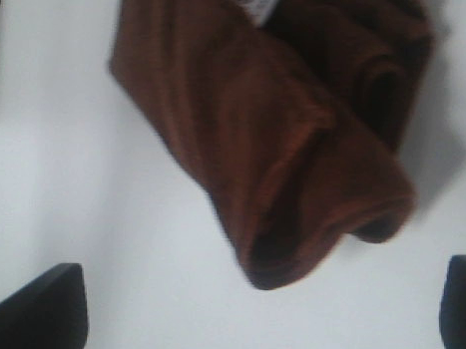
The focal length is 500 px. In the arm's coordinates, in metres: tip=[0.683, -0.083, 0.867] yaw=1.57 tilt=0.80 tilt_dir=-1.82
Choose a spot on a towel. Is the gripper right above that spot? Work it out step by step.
Towel: at (271, 125)
Going straight down, the gripper lands at: (464, 203)
Error right in the image ≈ -0.038 m
Error up in the image ≈ 0.035 m
Image right, in the arm's axes = (cos(yaw), sin(yaw)) = (cos(1.57), sin(1.57)) = (0.001, 1.000)
Image up, in the arm's axes = (-sin(yaw), cos(yaw)) = (-1.000, 0.001)
Move = error right × image right + error up × image up = -0.038 × (0.001, 1.000) + 0.035 × (-1.000, 0.001) = (-0.035, -0.038) m
Target = tip + move = (0.683, -0.083) + (-0.035, -0.038) = (0.648, -0.121) m
Distance to move = √((-0.035)² + (-0.038)²) = 0.052 m
Lined up (within 0.02 m)? 0.052 ≥ 0.02, so no
